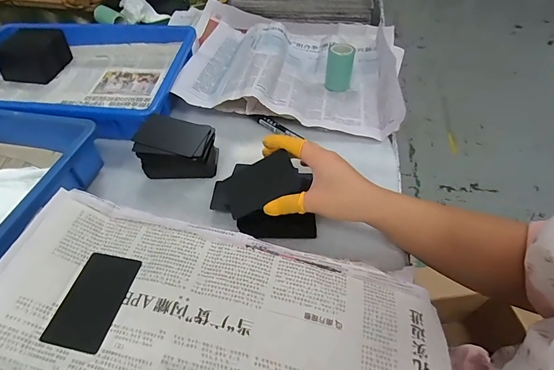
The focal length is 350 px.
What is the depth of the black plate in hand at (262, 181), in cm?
40.2
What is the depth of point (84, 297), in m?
0.307
